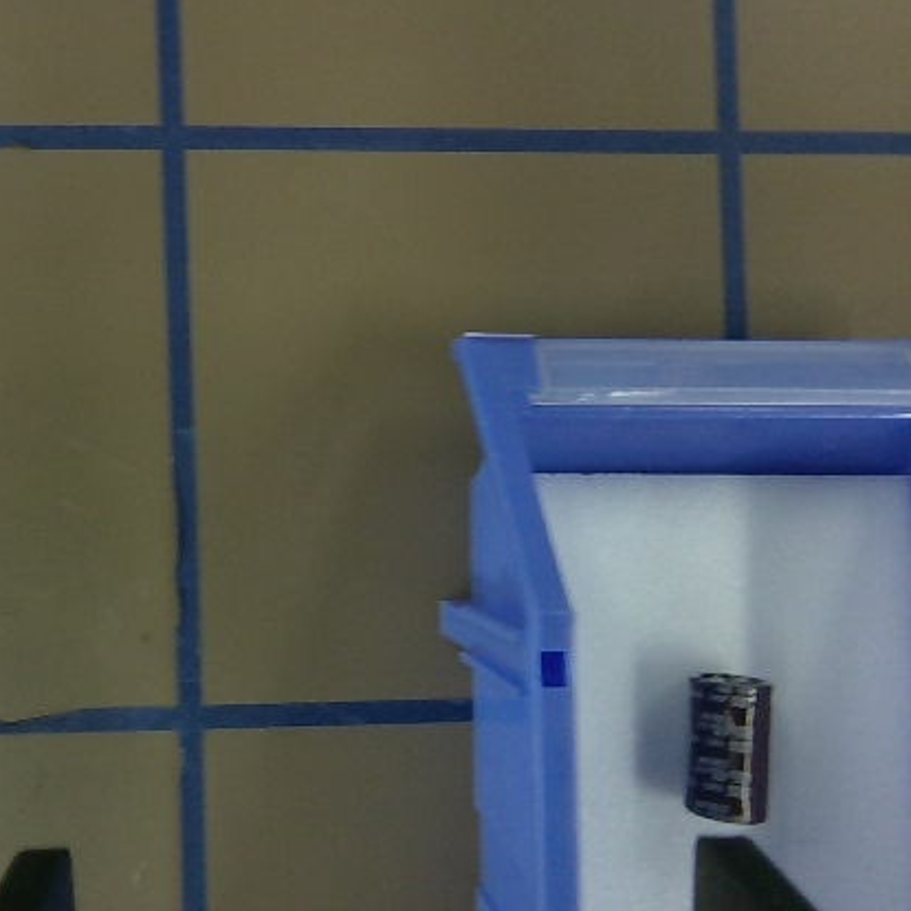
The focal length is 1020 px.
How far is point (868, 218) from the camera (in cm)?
43.5
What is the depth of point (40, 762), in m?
0.412
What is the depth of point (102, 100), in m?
0.417
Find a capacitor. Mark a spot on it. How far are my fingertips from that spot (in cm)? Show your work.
Where the fingertips would meet: at (377, 864), depth ~ 16.0 cm
Capacitor: at (727, 775), depth ~ 39.7 cm
Forward = object depth - fingertip depth = 39.7 - 16.0 = 23.7 cm
Right of the fingertips ~ 15.3 cm
Down from the fingertips ~ 5.5 cm
Distance = sqrt(forward**2 + right**2 + down**2) = sqrt(23.7**2 + 15.3**2 + 5.5**2) = 28.7 cm
